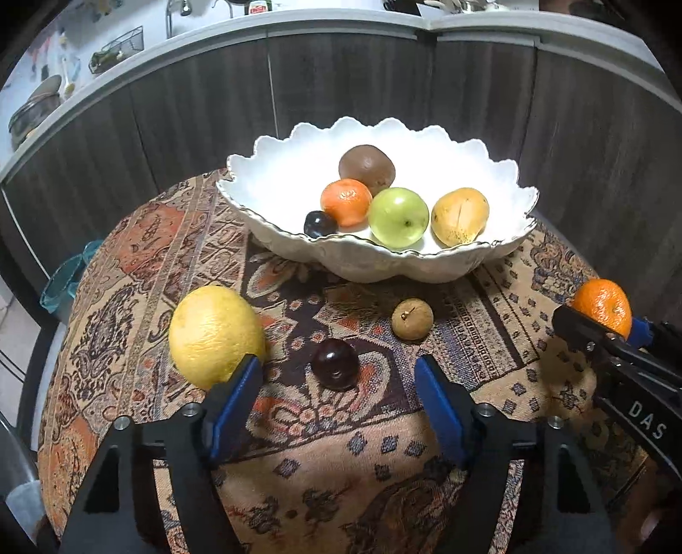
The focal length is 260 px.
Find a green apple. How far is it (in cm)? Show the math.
Location: (399, 214)
Edges: (378, 194), (417, 240)
Size in pixels = √((417 - 378)² + (240 - 194)²) = 60 px
Real size ≈ 4.5 cm
Distance = focal length × real size / size in pixels = 260 × 4.5 / 60 = 19.5 cm
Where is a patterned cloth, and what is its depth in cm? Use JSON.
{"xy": [330, 472], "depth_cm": 10.6}
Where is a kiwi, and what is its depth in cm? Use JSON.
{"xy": [365, 164], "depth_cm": 23.2}
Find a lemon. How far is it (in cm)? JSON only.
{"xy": [216, 327], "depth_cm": 11.1}
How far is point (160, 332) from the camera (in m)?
0.161
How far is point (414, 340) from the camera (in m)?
0.159
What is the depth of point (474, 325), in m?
0.163
